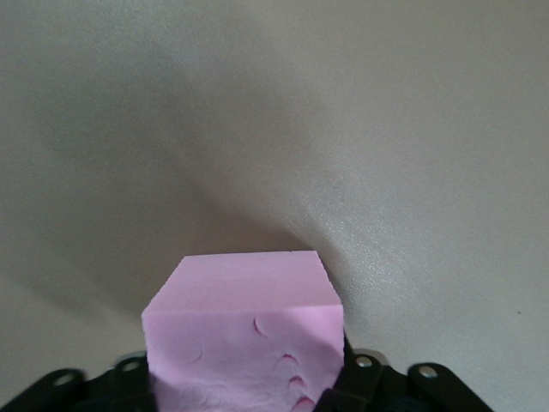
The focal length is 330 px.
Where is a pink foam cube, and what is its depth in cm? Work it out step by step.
Location: (243, 328)
Edge pixels: (145, 335), (342, 330)
Size in pixels = √((342 - 145)² + (335 - 330)²) = 197 px
Actual size ≈ 6.1 cm
Depth = focal length × actual size / size in pixels = 330 × 6.1 / 197 = 10.2 cm
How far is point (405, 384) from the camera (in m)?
0.11
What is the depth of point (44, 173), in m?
0.15
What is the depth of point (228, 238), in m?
0.15
